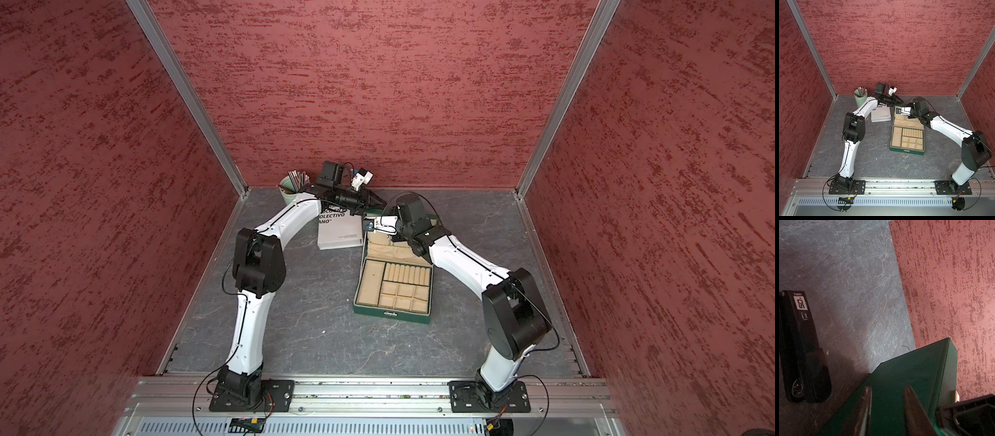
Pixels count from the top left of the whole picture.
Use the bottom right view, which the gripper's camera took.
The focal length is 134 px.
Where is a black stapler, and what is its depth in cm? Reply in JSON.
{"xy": [800, 347], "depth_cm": 17.1}
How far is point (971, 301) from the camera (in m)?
0.581
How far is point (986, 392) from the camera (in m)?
0.706
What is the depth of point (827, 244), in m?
0.275
